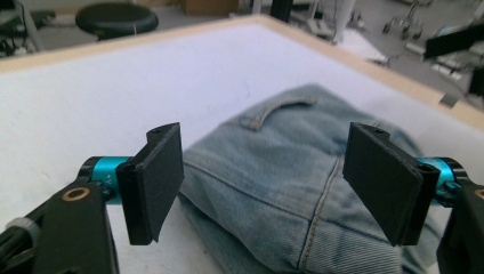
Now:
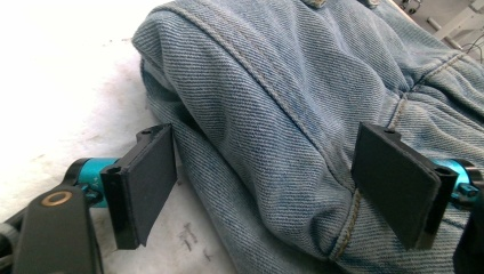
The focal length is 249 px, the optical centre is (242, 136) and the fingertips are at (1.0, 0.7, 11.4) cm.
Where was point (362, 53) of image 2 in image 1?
[299, 139]
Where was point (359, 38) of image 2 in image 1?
[294, 132]
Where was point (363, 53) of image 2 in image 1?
[300, 139]
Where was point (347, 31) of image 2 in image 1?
[284, 132]
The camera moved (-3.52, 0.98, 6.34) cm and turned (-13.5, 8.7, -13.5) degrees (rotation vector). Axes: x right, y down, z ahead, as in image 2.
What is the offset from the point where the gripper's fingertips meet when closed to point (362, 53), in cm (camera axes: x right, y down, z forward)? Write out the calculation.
Match in image 1: (299, 139)
Lens distortion: small
With the camera's turn undone = (299, 139) rotated by (13.5, -8.7, 13.5) degrees = (266, 89)
Shift in x = 266 - 362 = -96 px
Pixels from centre = 266 - 242 = 24 px
Depth = (focal length · move right - pixels from centre · move ahead) / shift = (249 · (-3.52) - 24 · 6.34) / (-96) = (-876.48 - 152.16) / (-96) = -1028.64 / (-96) = 10.7 cm
Right of the camera = (x - centre x) · depth / focal length = (362 - 242) · 10.7 / 249 = 5.2 cm
Down from the camera = (y - centre y) · depth / focal length = (53 - 136) · 10.7 / 249 = -3.6 cm
Offset = (right, down, depth) - fingertips = (5.2, -3.6, 10.7) - (1.0, 0.7, 11.4) = (4.2, -4.3, -0.7) cm
Between the fingers? no
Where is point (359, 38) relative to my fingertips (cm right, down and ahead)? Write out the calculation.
Match in image 1: (294, 132)
Lens distortion: small
With the camera's turn undone = (294, 132) rotated by (13.5, -8.7, 13.5) degrees = (263, 81)
Shift in x = 263 - 359 = -96 px
Pixels from centre = 263 - 242 = 21 px
Depth = (focal length · move right - pixels from centre · move ahead) / shift = (249 · (-3.52) - 21 · 6.34) / (-96) = (-876.48 - 133.14) / (-96) = -1009.62 / (-96) = 10.5 cm
Right of the camera = (x - centre x) · depth / focal length = (359 - 242) · 10.5 / 249 = 4.9 cm
Down from the camera = (y - centre y) · depth / focal length = (38 - 136) · 10.5 / 249 = -4.1 cm
Offset = (right, down, depth) - fingertips = (4.9, -4.1, 10.5) - (1.0, 0.7, 11.4) = (3.9, -4.8, -0.9) cm
Between the fingers? no
